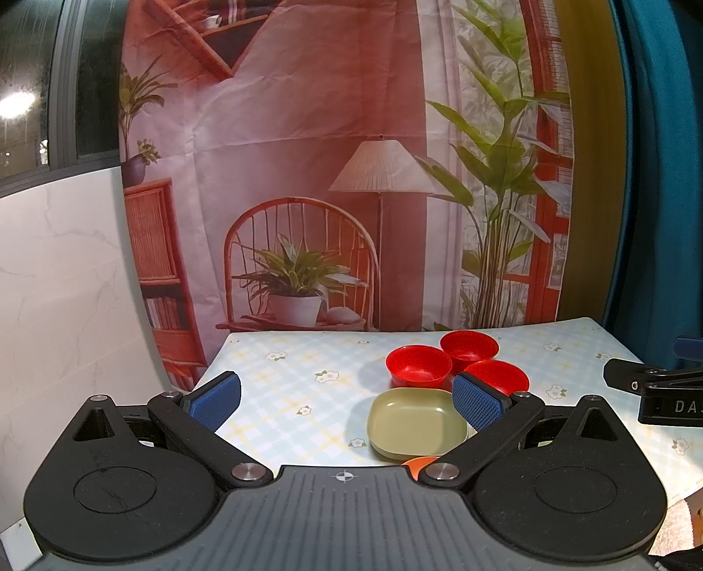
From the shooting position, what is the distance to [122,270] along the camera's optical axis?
81.5 centimetres

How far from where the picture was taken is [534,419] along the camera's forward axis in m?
0.076

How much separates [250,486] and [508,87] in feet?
2.533

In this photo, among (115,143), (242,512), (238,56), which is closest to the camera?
(242,512)

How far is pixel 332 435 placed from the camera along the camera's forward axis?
0.430 metres

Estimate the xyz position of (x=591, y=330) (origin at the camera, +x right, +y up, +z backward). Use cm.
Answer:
(57.8, -9.1, -63.4)

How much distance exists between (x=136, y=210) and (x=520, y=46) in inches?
39.12

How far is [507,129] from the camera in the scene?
1.910 feet

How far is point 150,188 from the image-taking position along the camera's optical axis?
0.646m

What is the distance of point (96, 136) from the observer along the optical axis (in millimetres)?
718

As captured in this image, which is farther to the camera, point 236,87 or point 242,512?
point 236,87

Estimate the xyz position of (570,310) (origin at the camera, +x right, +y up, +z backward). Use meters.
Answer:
(0.586, -0.048, -0.738)

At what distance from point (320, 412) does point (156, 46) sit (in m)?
0.869

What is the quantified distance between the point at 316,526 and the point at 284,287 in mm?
722

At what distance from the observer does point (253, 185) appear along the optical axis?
655 millimetres

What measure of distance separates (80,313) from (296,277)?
2.260ft

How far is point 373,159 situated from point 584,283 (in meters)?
0.636

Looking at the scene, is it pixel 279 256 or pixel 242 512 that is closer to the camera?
pixel 242 512

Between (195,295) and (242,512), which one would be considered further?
(195,295)

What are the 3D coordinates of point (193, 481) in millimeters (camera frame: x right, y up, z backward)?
(-32, -37, -51)

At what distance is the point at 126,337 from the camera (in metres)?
0.860

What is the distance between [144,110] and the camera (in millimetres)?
558

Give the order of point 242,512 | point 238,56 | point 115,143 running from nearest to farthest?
point 242,512
point 238,56
point 115,143
